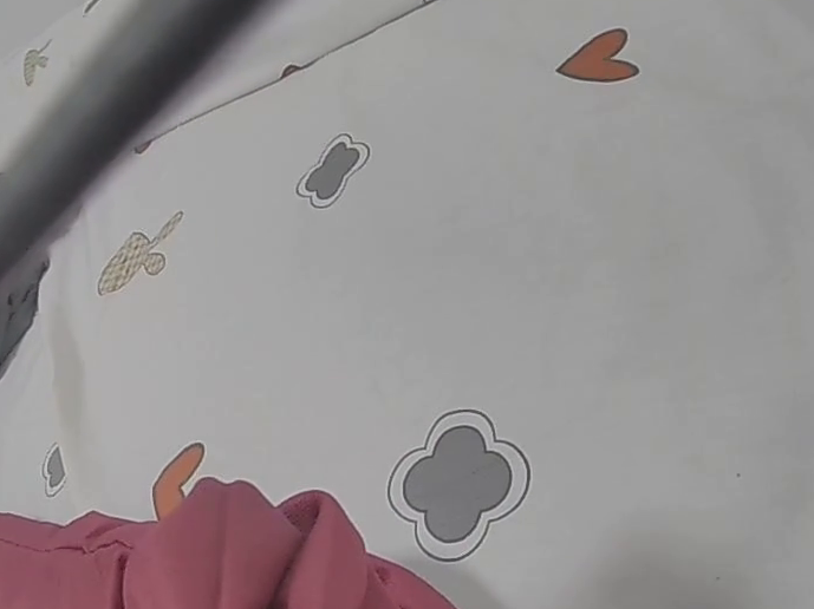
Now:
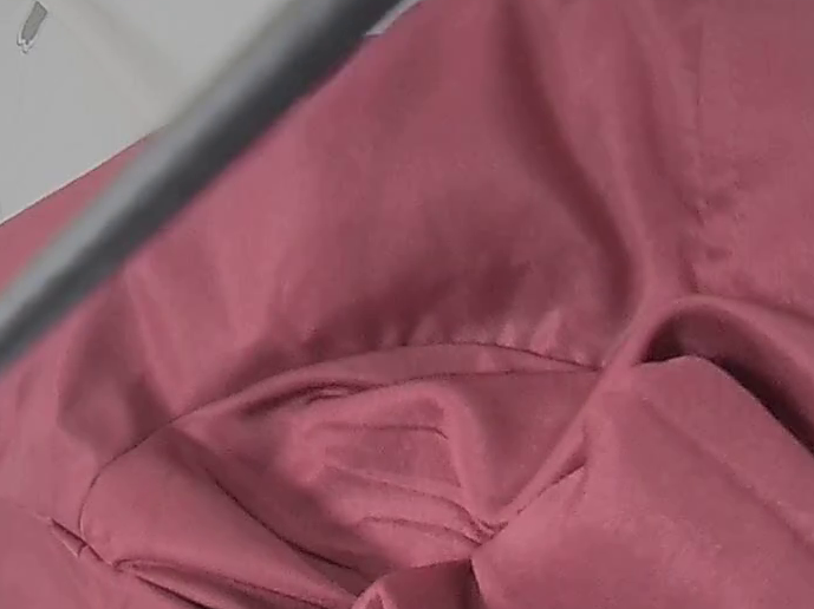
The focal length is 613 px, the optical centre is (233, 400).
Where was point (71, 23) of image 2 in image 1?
[80, 513]
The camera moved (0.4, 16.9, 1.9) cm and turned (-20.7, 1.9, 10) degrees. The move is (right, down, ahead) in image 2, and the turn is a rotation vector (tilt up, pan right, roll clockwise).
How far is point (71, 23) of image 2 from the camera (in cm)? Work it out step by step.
Match in image 1: (80, 513)
Lens distortion: too large to triangulate
Depth by eye ≈ 31.0 cm
